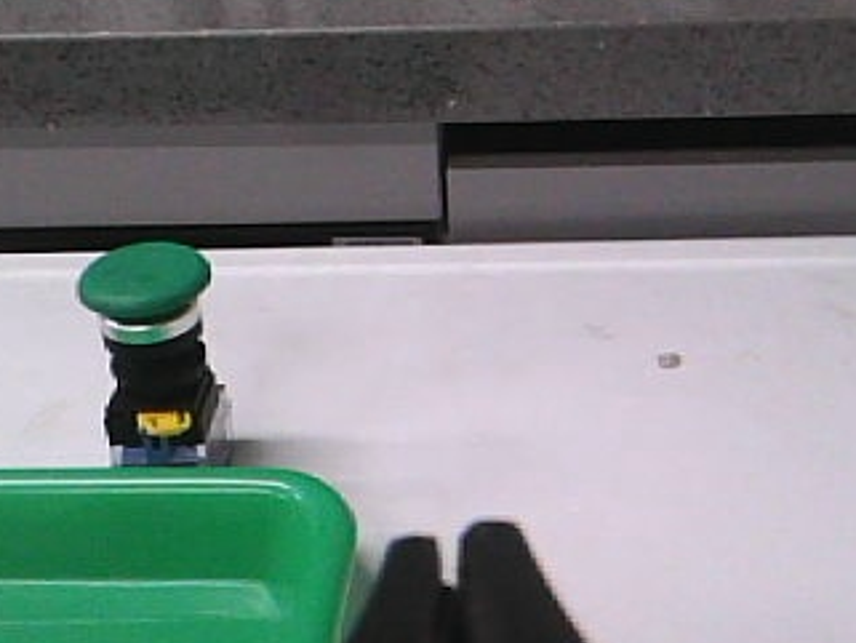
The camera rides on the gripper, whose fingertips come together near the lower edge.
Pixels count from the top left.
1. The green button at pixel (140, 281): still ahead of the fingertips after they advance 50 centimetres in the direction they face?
No.
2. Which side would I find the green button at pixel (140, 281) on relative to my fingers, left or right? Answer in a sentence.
In this image, the green button at pixel (140, 281) sits on the gripper's left.
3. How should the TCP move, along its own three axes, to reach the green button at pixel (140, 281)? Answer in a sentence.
In the end effector's own frame, reaching the green button at pixel (140, 281) takes a move of 9.2 centimetres left, 6.4 centimetres down and 25.4 centimetres forward.
